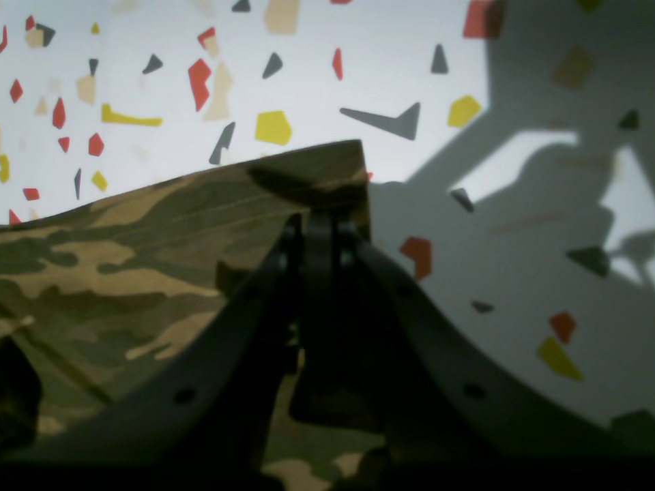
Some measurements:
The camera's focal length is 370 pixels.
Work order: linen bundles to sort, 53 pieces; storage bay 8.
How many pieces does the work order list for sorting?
The work order lists 53 pieces for sorting.
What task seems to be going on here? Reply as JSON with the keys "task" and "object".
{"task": "handling or folding fabric", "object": "camouflage-patterned cloth"}
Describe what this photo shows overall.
A piece of camouflage-patterned fabric lies on a white surface scattered with red, yellow, tan and dark grey angular shapes. A dark gripper reaches in from the bottom of the view over the fabric. Shadows fall across the right side of the surface.
The point located at (114, 239) and the spot at (254, 112): which is further from the camera?
the point located at (114, 239)
which one closer to camera, the spot at (411, 301) or the spot at (302, 207)?
the spot at (411, 301)
Tell which is farther away: the spot at (228, 236) or the spot at (193, 423).
the spot at (228, 236)
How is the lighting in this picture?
Dim, with strong shadows
